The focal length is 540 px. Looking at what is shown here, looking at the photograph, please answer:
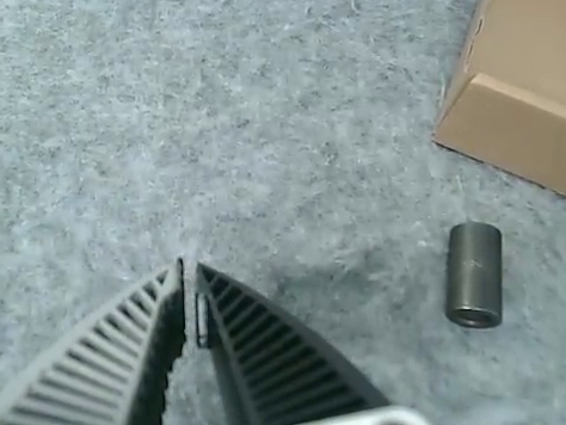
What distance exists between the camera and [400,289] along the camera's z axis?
0.664 feet

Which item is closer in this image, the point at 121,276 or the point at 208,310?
the point at 208,310

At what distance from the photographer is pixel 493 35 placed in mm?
285

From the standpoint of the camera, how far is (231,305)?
0.116 m

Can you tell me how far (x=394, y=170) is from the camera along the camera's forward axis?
0.227 metres

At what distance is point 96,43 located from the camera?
0.800 ft

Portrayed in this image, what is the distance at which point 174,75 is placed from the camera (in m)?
0.239

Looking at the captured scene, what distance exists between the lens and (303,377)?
0.094 metres

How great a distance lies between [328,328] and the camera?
19.8cm

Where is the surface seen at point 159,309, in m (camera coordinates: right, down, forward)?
(-0.025, 0.020, 0.109)

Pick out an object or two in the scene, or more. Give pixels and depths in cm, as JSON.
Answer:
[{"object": "cardboard box", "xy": [531, 127], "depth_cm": 22.0}, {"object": "dark sleeve", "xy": [474, 275], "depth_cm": 19.7}]

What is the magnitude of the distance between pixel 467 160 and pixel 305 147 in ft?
0.225

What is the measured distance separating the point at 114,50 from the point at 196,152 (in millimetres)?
68

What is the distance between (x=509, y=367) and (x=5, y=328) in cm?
17.5

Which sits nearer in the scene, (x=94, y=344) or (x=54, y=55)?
(x=94, y=344)

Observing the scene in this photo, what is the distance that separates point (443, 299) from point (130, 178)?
129mm

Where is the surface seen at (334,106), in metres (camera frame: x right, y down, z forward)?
(0.023, -0.047, 0.239)
